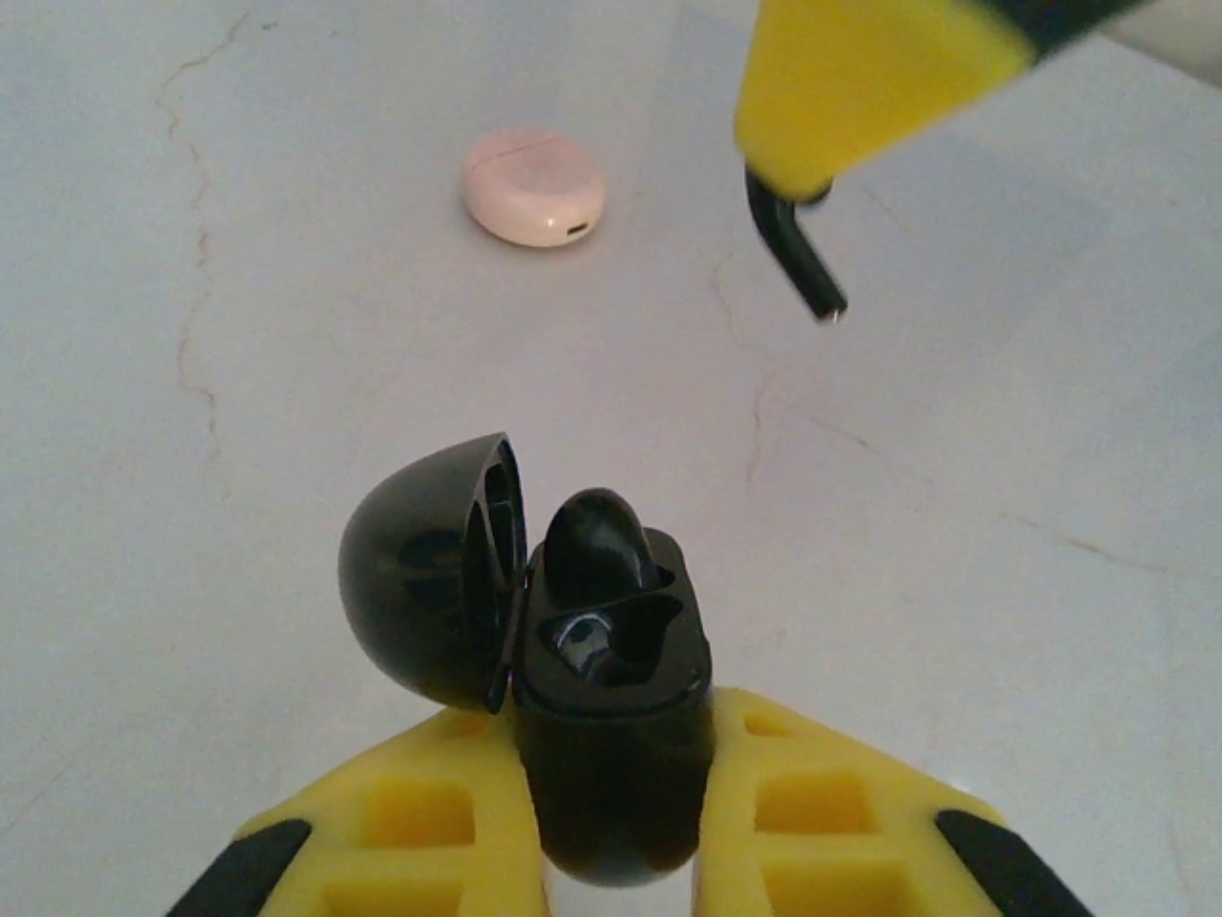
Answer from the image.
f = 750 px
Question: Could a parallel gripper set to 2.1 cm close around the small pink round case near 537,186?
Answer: Nope.

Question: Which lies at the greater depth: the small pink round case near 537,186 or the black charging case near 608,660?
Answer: The small pink round case.

